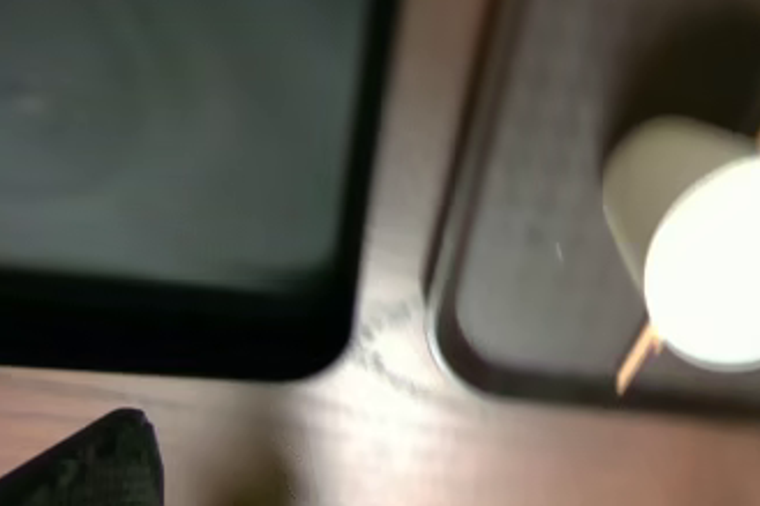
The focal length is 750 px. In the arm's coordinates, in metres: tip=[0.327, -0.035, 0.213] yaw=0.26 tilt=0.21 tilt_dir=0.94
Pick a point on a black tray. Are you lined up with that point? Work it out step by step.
Black tray: pixel (40, 109)
Going straight down, the gripper lands at: (369, 90)
Offset right in the image ≈ -0.126 m
Offset up in the image ≈ -0.005 m
Image right, in the arm's axes = (cos(yaw), sin(yaw)) = (cos(0.26), sin(0.26)) = (0.966, 0.257)
Image up, in the arm's axes = (-sin(yaw), cos(yaw)) = (-0.257, 0.966)
Move = offset right * image right + offset up * image up = -0.126 * (0.966, 0.257) + (-0.005) * (-0.257, 0.966) = (-0.120, -0.037) m
Target = tip + move = (0.327, -0.035) + (-0.120, -0.037) = (0.207, -0.072) m
Distance to move = sqrt((-0.120)^2 + (-0.037)^2) = 0.126 m
Lined up (within 0.02 m)? 0.126 >= 0.02, so no
